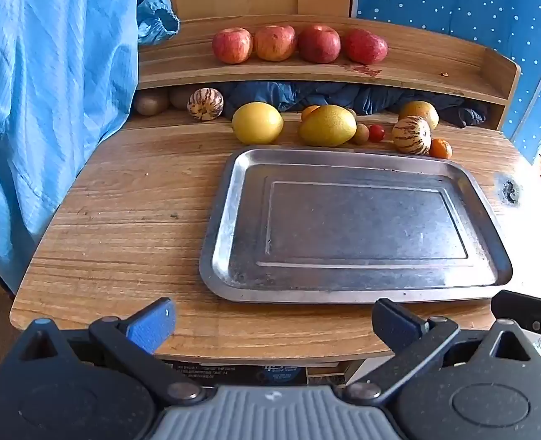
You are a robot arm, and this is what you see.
<question>the depth at the metal tray seen at (230, 204)?
A: 113 cm B: 30 cm C: 59 cm</question>
<answer>B</answer>
<question>Is it the surface at (145, 321) or the surface at (318, 44) that's farther from the camera?
A: the surface at (145, 321) B: the surface at (318, 44)</question>
<answer>B</answer>
<question>Is the surface at (472, 343) set back farther from the camera than the surface at (169, 9)?
A: No B: Yes</question>
<answer>A</answer>
